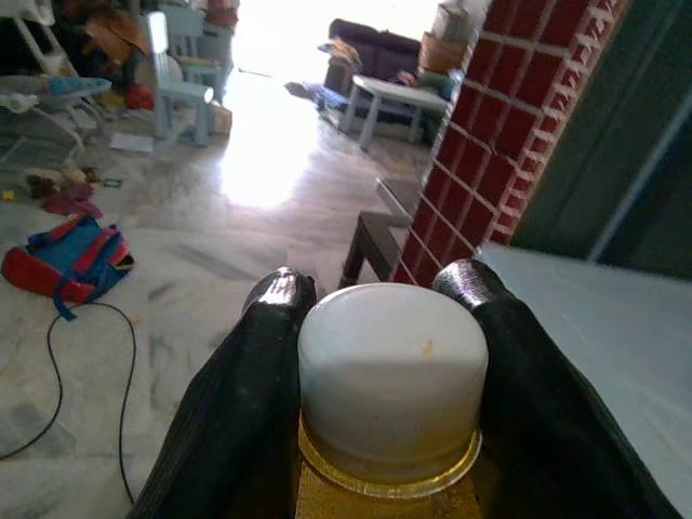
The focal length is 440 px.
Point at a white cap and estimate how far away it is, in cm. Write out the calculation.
Location: (393, 356)
Opposite edges: (393, 283), (393, 482)
Span in the image = 482 − 283 = 199 px
True span ≈ 3.0 cm
Depth = focal length × true span / span in the image = 440 × 3.0 / 199 = 6.6 cm
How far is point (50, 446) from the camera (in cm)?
83.8
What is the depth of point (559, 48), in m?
0.368
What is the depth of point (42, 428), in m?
0.856
